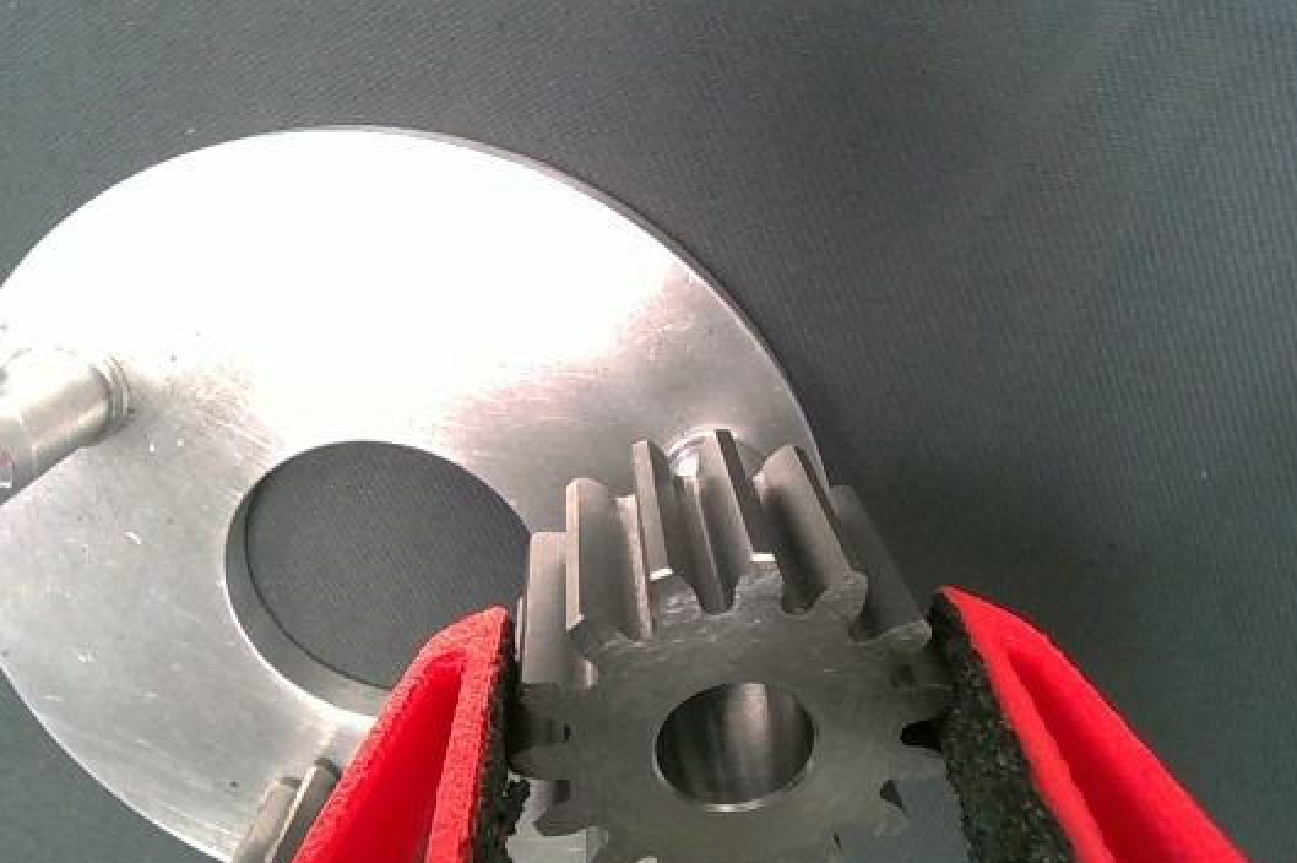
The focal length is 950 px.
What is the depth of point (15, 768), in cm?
17.0
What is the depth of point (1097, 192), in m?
0.12
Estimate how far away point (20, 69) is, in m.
0.12
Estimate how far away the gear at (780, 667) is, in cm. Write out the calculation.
Real size ~ 3.8 cm
Opposite edges: (523, 655), (942, 676)
Size in the image = sqrt((942 - 523)**2 + (676 - 655)**2) = 420 px
Depth = focal length * real size / size in the image = 950 * 3.8 / 420 = 8.6 cm
